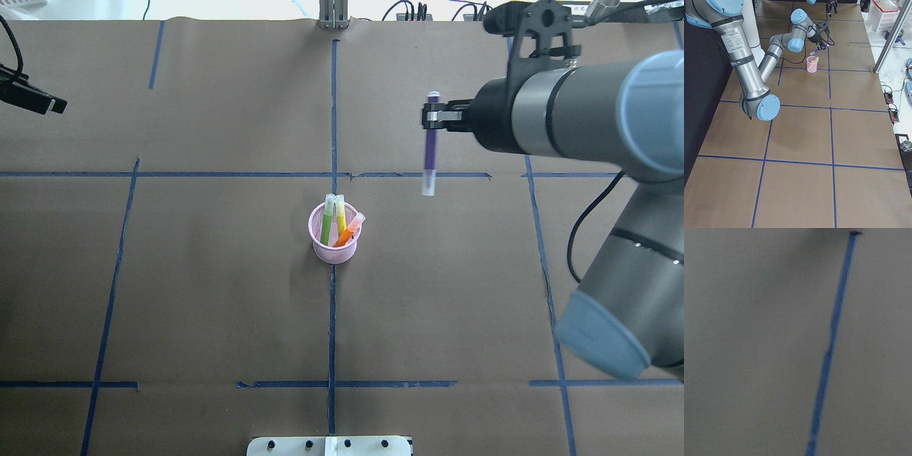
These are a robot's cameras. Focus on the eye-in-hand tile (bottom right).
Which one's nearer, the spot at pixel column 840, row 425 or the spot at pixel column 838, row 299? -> the spot at pixel column 840, row 425
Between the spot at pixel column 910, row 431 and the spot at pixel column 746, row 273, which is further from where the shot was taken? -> the spot at pixel column 746, row 273
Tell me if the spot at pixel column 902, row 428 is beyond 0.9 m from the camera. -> no
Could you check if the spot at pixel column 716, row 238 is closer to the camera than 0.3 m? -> no
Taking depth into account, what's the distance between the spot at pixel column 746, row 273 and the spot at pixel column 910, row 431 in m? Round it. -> 0.32 m
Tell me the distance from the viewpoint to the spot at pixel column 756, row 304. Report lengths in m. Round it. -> 0.63 m
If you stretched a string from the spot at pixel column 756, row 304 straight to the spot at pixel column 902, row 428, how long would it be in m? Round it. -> 0.25 m
